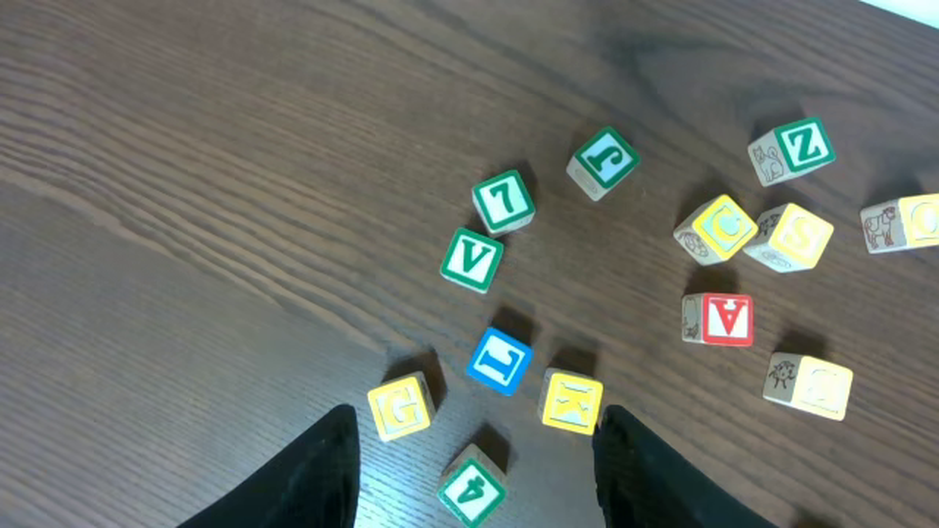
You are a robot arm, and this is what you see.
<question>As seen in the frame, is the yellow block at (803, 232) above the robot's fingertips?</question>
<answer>Yes.</answer>
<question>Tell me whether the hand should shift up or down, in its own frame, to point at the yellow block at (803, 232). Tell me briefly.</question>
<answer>Move down.</answer>
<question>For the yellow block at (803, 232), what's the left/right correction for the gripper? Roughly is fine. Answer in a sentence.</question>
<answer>The sideways correction needed to align the end effector with the yellow block at (803, 232) is 19 cm right.</answer>
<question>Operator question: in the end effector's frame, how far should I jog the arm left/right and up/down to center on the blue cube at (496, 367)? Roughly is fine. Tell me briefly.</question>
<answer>Shift 1 cm right and 10 cm down.</answer>
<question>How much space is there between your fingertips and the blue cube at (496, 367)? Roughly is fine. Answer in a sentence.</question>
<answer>From the fingertips, the distance to the blue cube at (496, 367) comes to 18 cm.</answer>
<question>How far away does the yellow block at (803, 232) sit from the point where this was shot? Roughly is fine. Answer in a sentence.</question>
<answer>The camera depth at the yellow block at (803, 232) is 28 cm.</answer>
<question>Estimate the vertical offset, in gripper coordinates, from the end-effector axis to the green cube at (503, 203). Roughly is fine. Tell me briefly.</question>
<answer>It's 2 cm down.</answer>
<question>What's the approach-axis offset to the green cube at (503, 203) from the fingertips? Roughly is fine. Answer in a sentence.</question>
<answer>Ignoring sideways offset, the green cube at (503, 203) is ahead of the fingertips along the gripper's axis by 20 cm.</answer>
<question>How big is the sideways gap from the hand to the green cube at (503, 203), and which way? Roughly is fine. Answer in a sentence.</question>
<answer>The lateral shift required before the jaws line up with the green cube at (503, 203) is 2 cm right.</answer>
